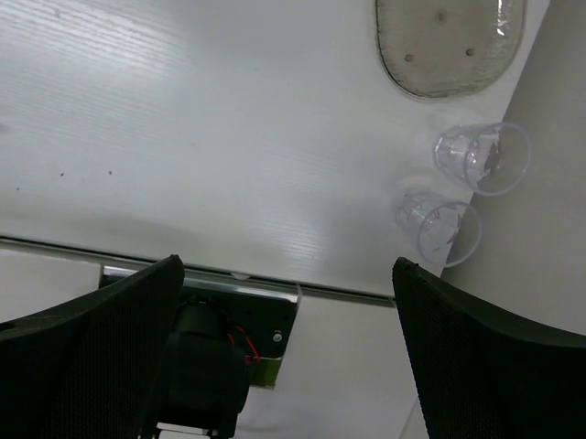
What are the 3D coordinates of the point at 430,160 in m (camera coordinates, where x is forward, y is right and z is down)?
(0.368, 0.133, -0.058)

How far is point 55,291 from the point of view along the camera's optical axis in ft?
1.132

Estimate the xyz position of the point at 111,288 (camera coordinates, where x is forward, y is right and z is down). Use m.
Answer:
(0.105, -0.056, 0.021)

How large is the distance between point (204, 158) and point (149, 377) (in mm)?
244

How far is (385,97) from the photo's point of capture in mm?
339

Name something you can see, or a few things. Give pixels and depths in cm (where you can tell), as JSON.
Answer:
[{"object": "side wall", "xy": [549, 274], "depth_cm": 31.5}, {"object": "white table", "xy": [183, 110], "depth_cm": 31.5}, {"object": "round transparent dish", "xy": [449, 41]}]

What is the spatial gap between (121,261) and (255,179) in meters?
0.155

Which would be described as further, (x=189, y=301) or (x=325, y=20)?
(x=189, y=301)

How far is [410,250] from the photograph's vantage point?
1.312ft

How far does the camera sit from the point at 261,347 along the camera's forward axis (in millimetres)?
402

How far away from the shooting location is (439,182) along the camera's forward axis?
37.8cm

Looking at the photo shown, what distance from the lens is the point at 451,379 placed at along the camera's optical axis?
0.090 metres

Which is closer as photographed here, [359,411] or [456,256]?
[456,256]

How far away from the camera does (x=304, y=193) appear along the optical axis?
1.176 feet

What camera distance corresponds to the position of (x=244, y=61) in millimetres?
310

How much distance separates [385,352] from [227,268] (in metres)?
0.222

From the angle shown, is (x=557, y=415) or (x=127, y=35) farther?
(x=127, y=35)

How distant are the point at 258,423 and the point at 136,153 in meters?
0.353
